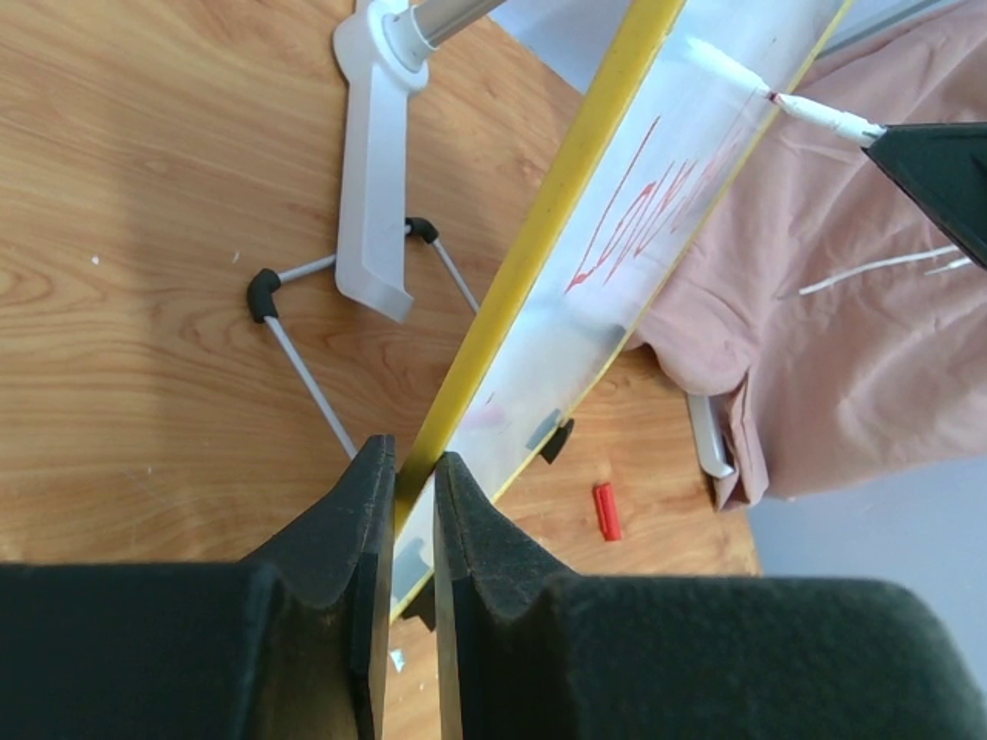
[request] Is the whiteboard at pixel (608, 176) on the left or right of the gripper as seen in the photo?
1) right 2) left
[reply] 1
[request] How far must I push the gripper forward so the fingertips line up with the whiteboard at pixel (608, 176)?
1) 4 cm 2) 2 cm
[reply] 2
